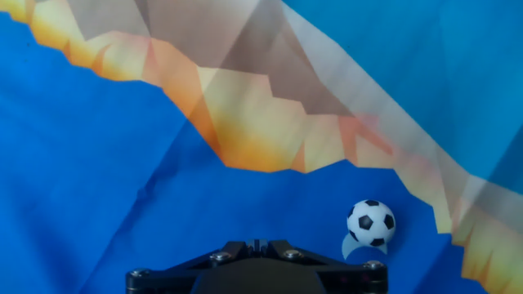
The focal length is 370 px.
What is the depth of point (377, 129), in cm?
30.0
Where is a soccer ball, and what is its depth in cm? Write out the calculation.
Position in the image: (371, 220)
Edge pixels: (347, 223), (395, 223)
Span in the image = 395 − 347 = 48 px
Physical span ≈ 3.4 cm
Distance from the camera = focal length × physical span / span in the image = 370 × 3.4 / 48 = 26.2 cm
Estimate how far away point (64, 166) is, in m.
0.315
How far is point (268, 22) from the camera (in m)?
0.300
